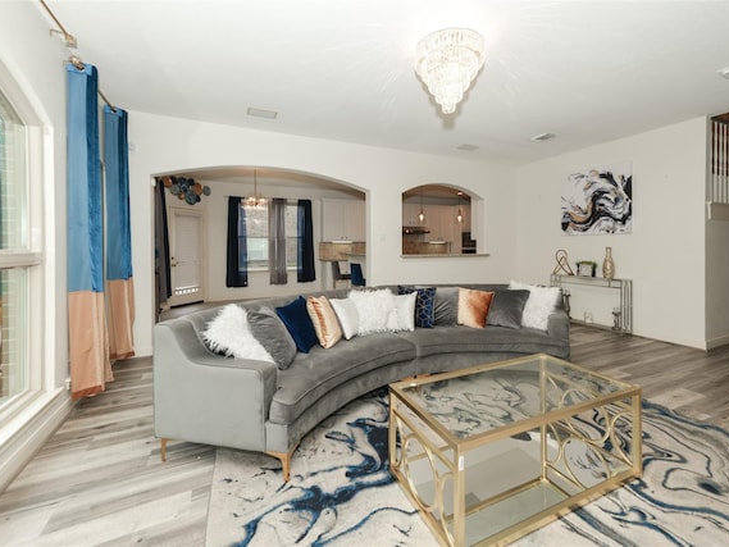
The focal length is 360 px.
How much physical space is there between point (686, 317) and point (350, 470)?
447 cm

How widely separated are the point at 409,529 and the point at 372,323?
1723mm

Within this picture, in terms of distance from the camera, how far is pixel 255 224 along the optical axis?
332 inches

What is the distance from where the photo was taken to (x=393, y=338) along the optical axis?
293 cm

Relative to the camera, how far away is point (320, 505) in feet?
5.54

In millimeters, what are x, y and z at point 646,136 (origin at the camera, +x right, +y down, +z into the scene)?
(3520, -1710, 4425)

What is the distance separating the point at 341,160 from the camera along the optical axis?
4.92m

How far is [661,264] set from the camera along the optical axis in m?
4.36

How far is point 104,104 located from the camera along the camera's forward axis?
11.5 ft

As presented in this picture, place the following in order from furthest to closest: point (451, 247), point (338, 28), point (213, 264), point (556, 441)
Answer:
point (451, 247) > point (213, 264) > point (338, 28) > point (556, 441)

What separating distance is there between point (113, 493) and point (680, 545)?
2513 millimetres

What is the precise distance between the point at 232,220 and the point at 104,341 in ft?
18.0

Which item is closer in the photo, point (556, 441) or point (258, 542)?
point (258, 542)

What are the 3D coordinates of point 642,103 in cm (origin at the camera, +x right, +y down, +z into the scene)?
(278, -170, 355)

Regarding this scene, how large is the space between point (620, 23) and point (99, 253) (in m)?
3.95

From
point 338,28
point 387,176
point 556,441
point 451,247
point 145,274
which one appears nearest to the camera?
point 556,441

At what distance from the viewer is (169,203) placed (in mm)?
7280

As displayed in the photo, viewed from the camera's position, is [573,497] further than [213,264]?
No

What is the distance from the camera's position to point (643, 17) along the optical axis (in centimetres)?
225

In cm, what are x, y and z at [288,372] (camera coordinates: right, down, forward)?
(-46, 60, 223)

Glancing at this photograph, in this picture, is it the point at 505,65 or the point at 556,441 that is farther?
the point at 505,65

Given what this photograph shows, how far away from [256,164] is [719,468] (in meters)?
4.77

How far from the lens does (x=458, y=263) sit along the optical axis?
19.3ft
